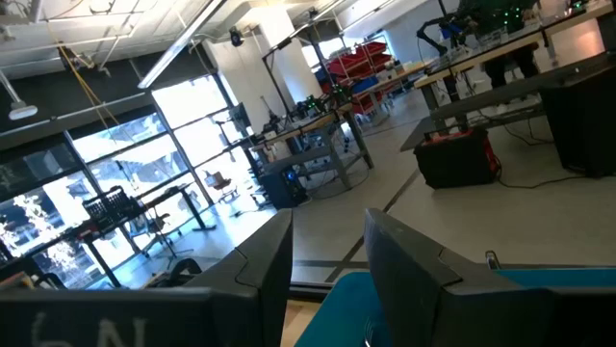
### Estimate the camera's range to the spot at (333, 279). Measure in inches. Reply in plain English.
The distance between the lens and the spot at (333, 279) is 82.2 inches.

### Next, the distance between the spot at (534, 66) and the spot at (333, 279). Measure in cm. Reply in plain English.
The direct distance between the spot at (534, 66) and the spot at (333, 279) works out to 223.0 centimeters.

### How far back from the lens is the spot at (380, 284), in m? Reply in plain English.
The camera sees the spot at (380, 284) at a depth of 0.092 meters.

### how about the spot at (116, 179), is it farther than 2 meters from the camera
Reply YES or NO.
YES.

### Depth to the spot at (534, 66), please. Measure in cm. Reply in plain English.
The spot at (534, 66) has a depth from the camera of 240.3 centimeters.

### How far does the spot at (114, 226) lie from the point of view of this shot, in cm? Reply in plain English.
Measured from the camera, the spot at (114, 226) is 427.7 centimeters away.

